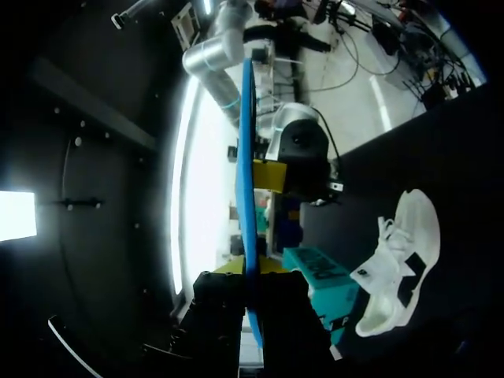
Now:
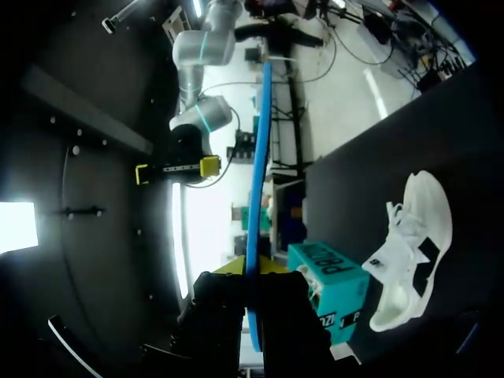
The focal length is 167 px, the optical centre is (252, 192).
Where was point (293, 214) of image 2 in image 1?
[290, 217]
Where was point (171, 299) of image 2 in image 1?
[165, 295]
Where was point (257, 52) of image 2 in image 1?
[264, 53]
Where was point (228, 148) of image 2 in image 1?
[230, 147]
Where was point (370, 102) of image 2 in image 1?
[373, 111]
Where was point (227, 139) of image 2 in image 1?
[228, 139]
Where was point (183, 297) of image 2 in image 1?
[177, 293]
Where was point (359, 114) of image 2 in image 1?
[362, 122]
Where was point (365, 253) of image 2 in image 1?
[356, 262]
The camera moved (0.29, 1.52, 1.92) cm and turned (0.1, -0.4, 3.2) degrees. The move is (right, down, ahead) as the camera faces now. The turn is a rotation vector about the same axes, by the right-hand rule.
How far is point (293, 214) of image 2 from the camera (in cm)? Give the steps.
Same point in image 1: (290, 217)
Lens distortion: small
Corrected for the turn = (290, 217) rotated by (-0.1, 0.4, -3.2) degrees = (293, 215)
Shift in y = 215 - 214 = 1 px, too small to triangulate
Depth ≈ 274.6 cm
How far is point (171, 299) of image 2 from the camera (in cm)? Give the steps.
Same point in image 1: (165, 295)
Lens distortion: too large to triangulate
Depth ≈ 297.8 cm
